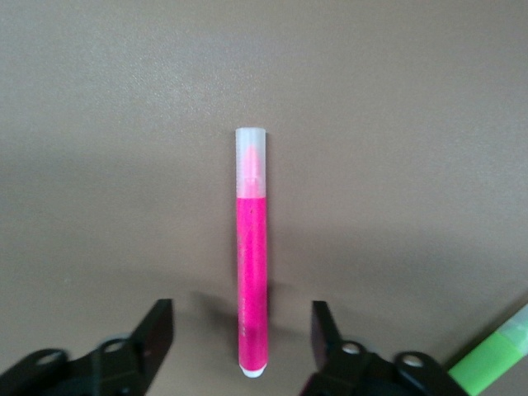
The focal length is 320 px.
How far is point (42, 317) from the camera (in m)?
0.188
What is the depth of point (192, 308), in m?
0.182
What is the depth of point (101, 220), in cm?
18.0
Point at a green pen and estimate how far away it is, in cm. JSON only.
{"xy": [488, 358], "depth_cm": 16.4}
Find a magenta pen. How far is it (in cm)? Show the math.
Pixel: (252, 264)
Edge pixels: (250, 128), (253, 377)
Apparent span = sqrt((253 - 250)^2 + (377 - 128)^2) = 249 px
Physical span ≈ 13.1 cm
Depth = focal length * physical span / apparent span = 320 * 13.1 / 249 = 16.8 cm
